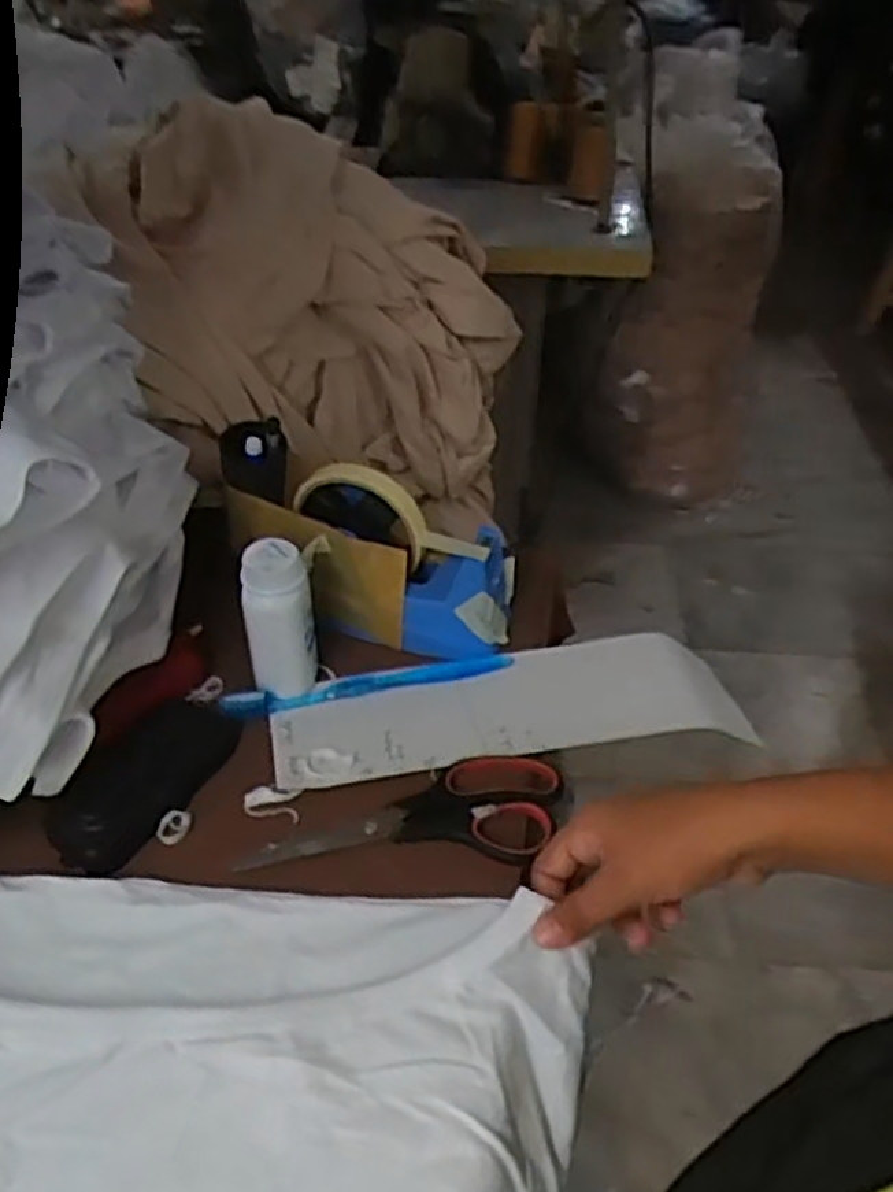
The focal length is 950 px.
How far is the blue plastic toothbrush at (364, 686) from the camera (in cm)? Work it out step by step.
Opposite edges: (219, 710), (510, 664)
True size across the view ≈ 18.2 cm
Size in the image = √((510 − 219)² + (710 − 664)²) = 295 px
Distance = focal length × true size ÷ size in the image = 950 × 18.2 ÷ 295 = 58.6 cm
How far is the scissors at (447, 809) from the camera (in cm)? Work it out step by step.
Opposite edges: (242, 859), (539, 853)
True size across the view ≈ 16.2 cm
Size in the image = √((539 − 242)² + (859 − 853)²) = 297 px
Distance = focal length × true size ÷ size in the image = 950 × 16.2 ÷ 297 = 51.8 cm
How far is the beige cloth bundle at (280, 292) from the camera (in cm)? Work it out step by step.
Opposite edges: (43, 178), (490, 520)
True size across the view ≈ 41.8 cm
Size in the image = √((490 − 43)² + (520 − 178)²) = 563 px
Distance = focal length × true size ÷ size in the image = 950 × 41.8 ÷ 563 = 70.5 cm
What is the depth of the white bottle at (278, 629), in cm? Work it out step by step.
Opposite edges: (268, 538), (288, 699)
True size across the view ≈ 9.6 cm
Size in the image = √((288 − 268)² + (699 − 538)²) = 162 px
Distance = focal length × true size ÷ size in the image = 950 × 9.6 ÷ 162 = 56.3 cm
